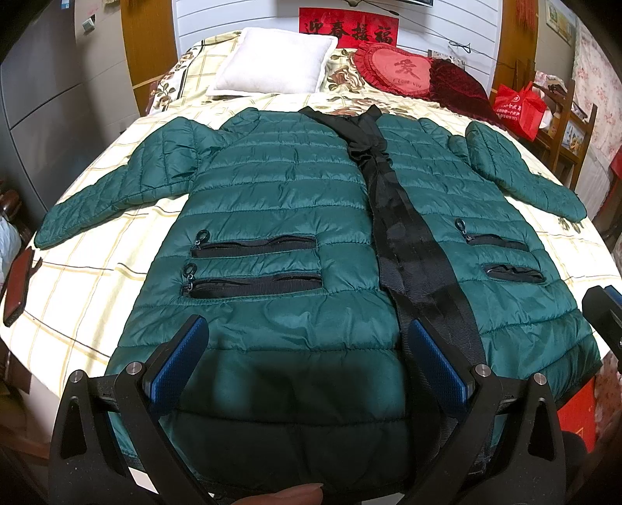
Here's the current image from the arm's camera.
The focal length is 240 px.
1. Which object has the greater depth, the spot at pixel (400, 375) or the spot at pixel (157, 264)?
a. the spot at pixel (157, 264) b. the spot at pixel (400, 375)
a. the spot at pixel (157, 264)
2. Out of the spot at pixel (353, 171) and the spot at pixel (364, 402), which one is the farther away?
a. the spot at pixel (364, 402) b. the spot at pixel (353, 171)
b. the spot at pixel (353, 171)
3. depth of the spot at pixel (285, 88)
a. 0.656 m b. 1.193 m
a. 0.656 m
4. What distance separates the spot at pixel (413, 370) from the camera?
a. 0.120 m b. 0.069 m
a. 0.120 m
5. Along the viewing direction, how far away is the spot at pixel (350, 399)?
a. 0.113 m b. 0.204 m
a. 0.113 m
